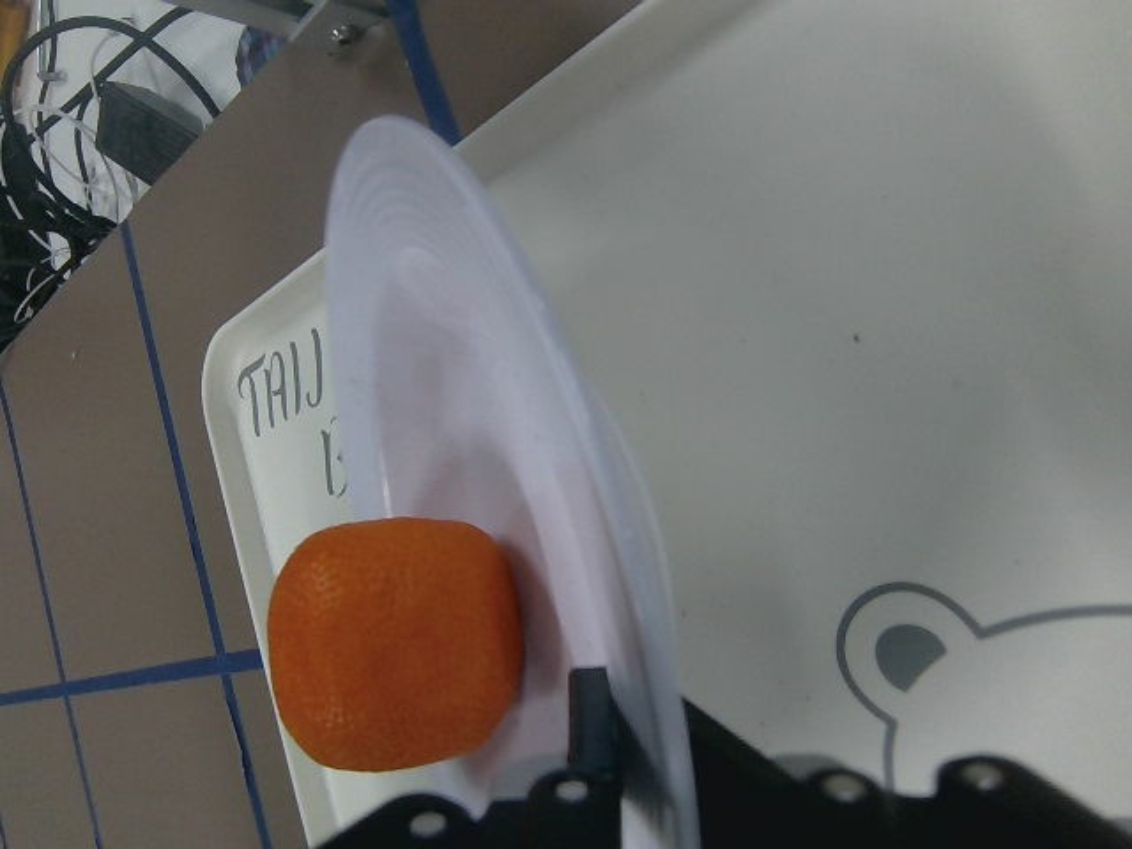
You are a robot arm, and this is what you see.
Query: How wide does the orange measure?
a. 11.8 centimetres b. 6.1 centimetres
Result: b
Query: Estimate the camera's range to the orange.
a. 19.1 centimetres b. 9.6 centimetres
Result: a
